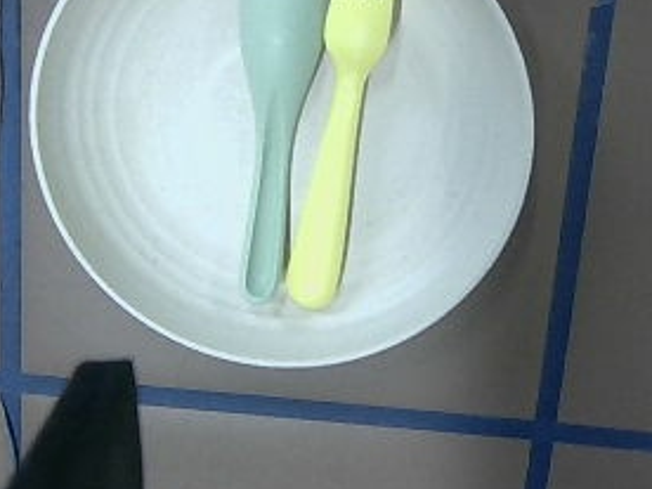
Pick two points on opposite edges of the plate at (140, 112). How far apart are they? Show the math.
Physical size ≈ 19.8 cm
Edge pixels: (29, 122), (532, 122)
Size in the image = 532 - 29 = 503 px
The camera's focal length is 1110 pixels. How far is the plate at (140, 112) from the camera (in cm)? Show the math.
Depth = focal length · physical size / size in the image = 1110 · 19.8 / 503 = 43.7 cm
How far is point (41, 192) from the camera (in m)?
0.471
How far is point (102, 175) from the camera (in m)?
0.456
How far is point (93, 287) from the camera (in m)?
0.482
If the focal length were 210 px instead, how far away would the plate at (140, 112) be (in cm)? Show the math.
Depth = focal length · physical size / size in the image = 210 · 19.8 / 503 = 8.3 cm
